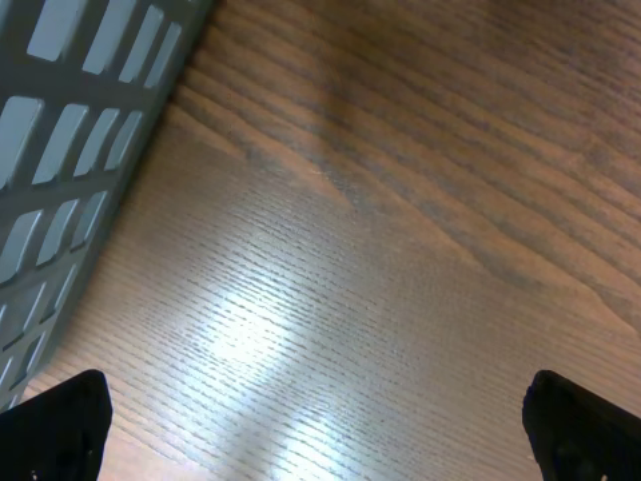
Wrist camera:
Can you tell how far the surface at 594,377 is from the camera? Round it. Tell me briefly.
It's about 0.23 meters away.

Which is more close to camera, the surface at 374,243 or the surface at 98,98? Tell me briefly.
I'd say the surface at 98,98.

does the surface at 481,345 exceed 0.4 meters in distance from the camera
no

